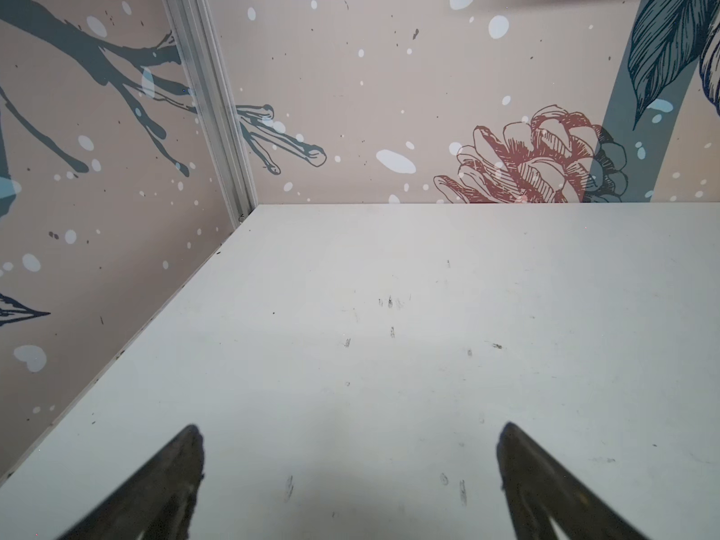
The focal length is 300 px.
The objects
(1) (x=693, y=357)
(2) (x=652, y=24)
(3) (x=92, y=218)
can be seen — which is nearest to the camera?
(1) (x=693, y=357)

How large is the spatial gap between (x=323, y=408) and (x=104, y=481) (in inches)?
5.55

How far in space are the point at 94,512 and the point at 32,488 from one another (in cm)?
21.0

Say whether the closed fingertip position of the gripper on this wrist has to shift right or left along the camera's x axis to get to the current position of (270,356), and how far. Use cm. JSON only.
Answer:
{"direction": "left", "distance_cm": 7.2}

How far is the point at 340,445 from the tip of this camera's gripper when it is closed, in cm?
11.6

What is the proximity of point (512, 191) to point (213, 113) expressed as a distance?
0.47 metres

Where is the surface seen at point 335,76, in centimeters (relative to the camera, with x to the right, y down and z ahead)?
(-3.6, -26.1, 43.1)

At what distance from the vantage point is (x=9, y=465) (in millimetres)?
240

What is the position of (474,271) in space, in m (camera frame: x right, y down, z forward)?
(0.121, 0.001, 0.329)

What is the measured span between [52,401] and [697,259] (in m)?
0.64

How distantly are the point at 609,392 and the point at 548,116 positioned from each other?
360mm

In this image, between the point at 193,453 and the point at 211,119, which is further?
the point at 211,119

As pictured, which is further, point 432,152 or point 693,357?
point 432,152

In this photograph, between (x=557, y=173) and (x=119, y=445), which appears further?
(x=557, y=173)

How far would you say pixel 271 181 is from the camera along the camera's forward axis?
1.722 feet

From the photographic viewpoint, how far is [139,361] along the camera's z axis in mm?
258

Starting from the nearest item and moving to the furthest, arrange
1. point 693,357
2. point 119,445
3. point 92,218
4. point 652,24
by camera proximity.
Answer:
point 119,445, point 693,357, point 92,218, point 652,24

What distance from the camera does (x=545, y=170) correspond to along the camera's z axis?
46.1 centimetres

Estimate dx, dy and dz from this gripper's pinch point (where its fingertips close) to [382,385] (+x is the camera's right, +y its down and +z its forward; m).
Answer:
(0.021, 0.031, 0.133)

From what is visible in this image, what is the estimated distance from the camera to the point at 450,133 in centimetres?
45.2

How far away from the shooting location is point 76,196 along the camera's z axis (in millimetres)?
282

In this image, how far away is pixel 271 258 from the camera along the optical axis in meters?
0.37

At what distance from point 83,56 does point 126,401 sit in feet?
1.02

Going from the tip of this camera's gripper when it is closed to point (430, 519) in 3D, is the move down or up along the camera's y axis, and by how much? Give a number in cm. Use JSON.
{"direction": "down", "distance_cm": 7.4}

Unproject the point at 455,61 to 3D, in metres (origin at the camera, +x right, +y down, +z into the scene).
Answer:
(0.127, -0.262, 0.407)

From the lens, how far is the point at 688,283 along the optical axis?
0.966ft

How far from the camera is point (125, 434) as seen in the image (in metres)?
0.21
